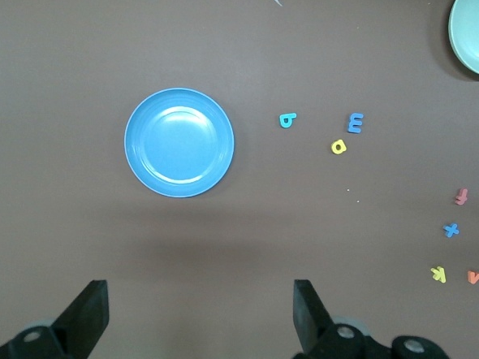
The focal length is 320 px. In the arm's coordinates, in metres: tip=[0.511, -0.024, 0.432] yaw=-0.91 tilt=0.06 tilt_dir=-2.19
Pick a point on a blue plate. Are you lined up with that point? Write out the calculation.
Blue plate: pixel (179, 143)
Going straight down, the gripper lands at: (212, 168)
Offset right in the picture ~ -0.060 m
Offset up in the picture ~ 0.048 m
Picture right, in the arm's axes = (cos(yaw), sin(yaw)) = (cos(-0.91), sin(-0.91)) = (0.614, -0.790)
Picture up, in the arm's axes = (-sin(yaw), cos(yaw)) = (0.790, 0.614)
Move = offset right * picture right + offset up * picture up = -0.060 * (0.614, -0.790) + 0.048 * (0.790, 0.614) = (0.001, 0.077) m
New position = tip + move = (0.511, -0.024) + (0.001, 0.077) = (0.512, 0.053) m
Distance to move = sqrt(0.001**2 + 0.077**2) = 0.077 m
Lined up (within 0.02 m)? 0.077 >= 0.02, so no
